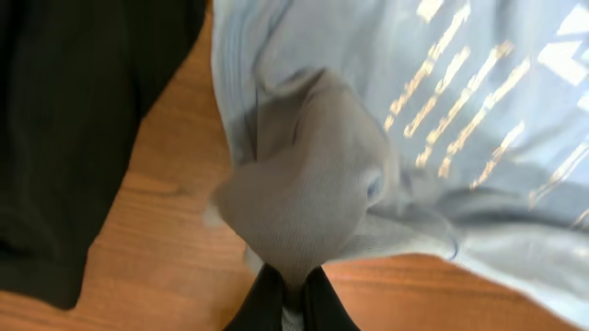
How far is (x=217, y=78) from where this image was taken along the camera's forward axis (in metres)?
0.220

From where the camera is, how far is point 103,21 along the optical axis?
0.198m

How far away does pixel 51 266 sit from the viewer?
10.87 inches

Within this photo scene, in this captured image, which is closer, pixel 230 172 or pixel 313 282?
pixel 313 282

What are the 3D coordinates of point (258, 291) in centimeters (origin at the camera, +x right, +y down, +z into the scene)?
(-0.9, 2.9, 7.0)

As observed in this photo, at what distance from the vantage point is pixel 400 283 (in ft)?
0.958

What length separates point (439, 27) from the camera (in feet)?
0.690

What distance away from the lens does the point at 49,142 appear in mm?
234

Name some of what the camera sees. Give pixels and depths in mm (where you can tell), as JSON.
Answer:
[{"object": "fabric", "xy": [313, 184]}, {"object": "black garment", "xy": [75, 109], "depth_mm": 224}]

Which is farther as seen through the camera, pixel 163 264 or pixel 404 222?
pixel 163 264

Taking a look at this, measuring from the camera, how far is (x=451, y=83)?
0.738 feet

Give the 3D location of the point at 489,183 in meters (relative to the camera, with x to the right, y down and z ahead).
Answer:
(0.165, 0.014, 0.253)

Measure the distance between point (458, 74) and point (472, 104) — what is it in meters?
0.027

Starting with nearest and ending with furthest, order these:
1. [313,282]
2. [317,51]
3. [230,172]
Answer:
[313,282] → [317,51] → [230,172]

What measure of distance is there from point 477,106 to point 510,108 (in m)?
0.026

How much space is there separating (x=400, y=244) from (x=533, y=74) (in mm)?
171

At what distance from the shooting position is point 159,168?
0.253m

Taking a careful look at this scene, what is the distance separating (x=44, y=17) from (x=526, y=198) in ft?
1.301
